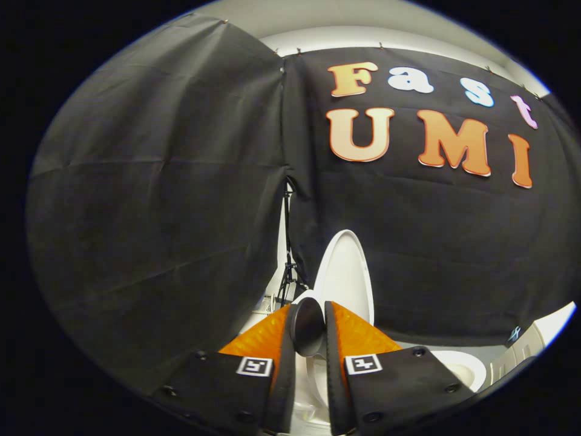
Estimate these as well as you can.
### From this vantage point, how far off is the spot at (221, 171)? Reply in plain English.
Close to 801 mm.

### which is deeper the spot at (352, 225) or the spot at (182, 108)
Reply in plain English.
The spot at (352, 225) is further away.

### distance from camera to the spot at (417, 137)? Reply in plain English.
745 mm from the camera.

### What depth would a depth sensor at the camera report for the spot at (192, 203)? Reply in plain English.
The depth is 694 mm.

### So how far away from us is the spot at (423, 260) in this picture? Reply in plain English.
That's 843 mm.

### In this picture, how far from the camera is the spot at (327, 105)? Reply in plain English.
Roughly 980 mm.

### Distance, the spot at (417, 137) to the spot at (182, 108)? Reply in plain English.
Roughly 1052 mm.

